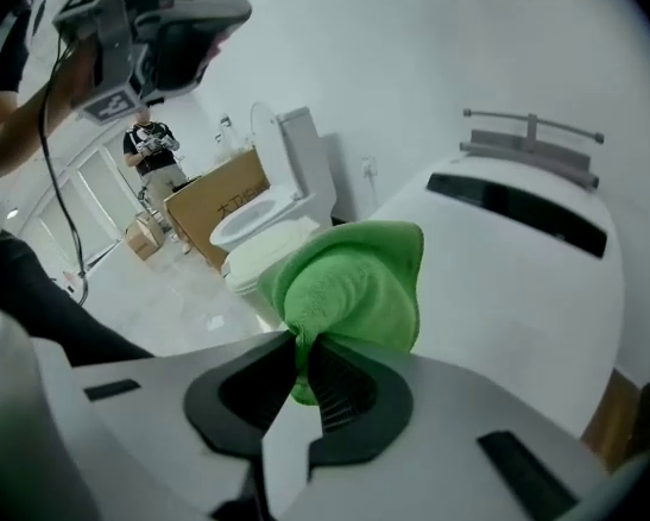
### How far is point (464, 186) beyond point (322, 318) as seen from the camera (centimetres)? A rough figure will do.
The depth gap between point (322, 318) and the farther point (464, 186) is 14 centimeters.

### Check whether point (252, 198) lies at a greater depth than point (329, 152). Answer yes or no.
yes

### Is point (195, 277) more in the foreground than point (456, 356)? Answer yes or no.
no

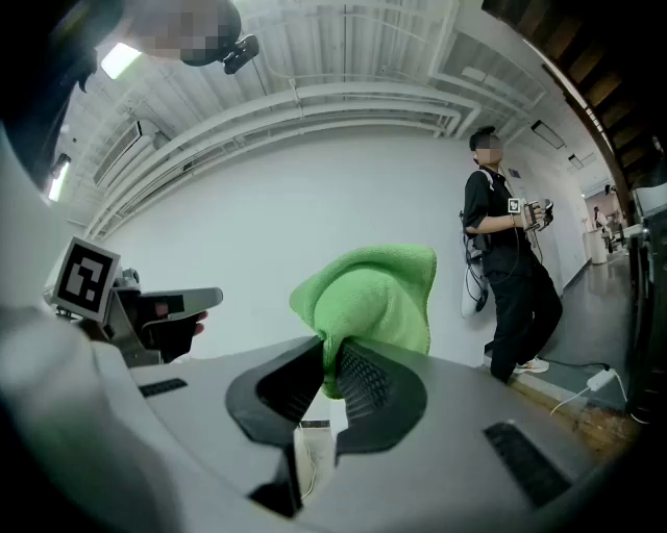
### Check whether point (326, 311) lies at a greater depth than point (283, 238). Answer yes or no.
no

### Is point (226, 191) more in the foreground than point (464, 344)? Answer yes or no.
no

